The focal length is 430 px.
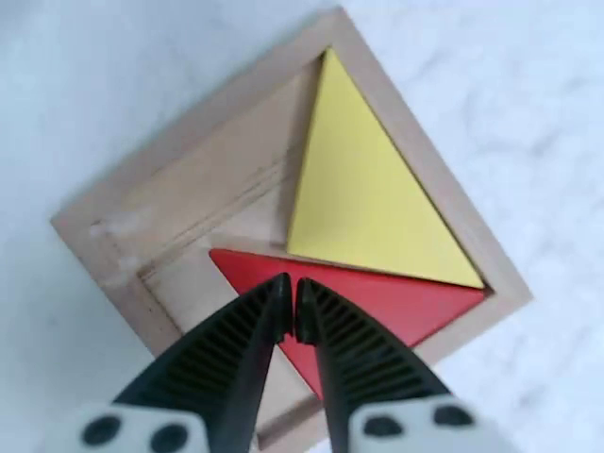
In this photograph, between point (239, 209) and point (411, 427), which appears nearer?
point (411, 427)

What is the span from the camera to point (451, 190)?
16.7cm

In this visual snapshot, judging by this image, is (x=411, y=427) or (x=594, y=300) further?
(x=594, y=300)

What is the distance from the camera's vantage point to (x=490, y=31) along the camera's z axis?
0.541 feet

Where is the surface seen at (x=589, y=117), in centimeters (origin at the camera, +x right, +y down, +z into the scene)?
(11.5, -4.0, 16.9)

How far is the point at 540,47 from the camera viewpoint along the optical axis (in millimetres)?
166

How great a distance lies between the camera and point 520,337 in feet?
0.579

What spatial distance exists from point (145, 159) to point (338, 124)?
0.244 ft

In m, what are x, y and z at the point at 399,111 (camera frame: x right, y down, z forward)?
(0.040, -0.042, 0.165)

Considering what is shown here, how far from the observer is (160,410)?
0.082 metres

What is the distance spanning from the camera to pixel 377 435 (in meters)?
0.074

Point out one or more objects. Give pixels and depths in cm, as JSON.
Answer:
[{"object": "square wooden tray", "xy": [438, 189], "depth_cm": 16.7}, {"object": "red triangle", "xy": [396, 301], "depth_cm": 16.8}, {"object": "yellow triangle", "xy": [363, 198], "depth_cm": 16.3}]

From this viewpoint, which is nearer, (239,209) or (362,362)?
(362,362)

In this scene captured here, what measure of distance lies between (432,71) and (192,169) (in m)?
0.100

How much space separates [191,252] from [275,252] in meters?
0.033

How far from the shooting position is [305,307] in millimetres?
119

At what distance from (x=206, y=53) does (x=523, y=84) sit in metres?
0.123

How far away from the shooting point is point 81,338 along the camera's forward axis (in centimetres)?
17.5
